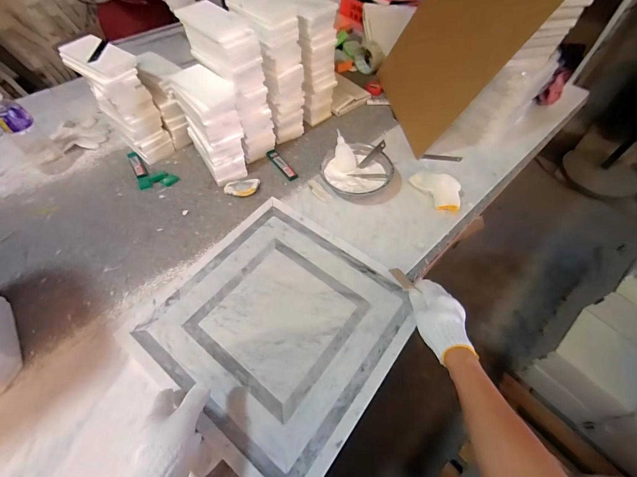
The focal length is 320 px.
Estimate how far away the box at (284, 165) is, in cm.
78.6
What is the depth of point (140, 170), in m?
0.769
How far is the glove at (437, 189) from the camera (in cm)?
71.2
